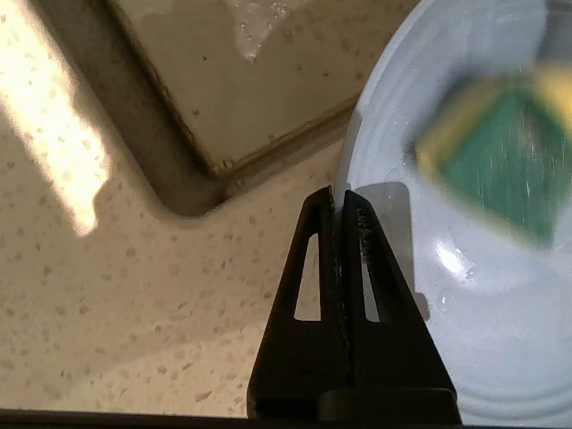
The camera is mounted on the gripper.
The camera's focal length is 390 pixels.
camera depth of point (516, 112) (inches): 5
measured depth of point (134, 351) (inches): 6
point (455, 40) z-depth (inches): 5
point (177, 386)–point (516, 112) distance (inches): 6
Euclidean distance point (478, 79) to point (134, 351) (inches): 6
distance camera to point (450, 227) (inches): 6
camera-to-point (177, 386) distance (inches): 6
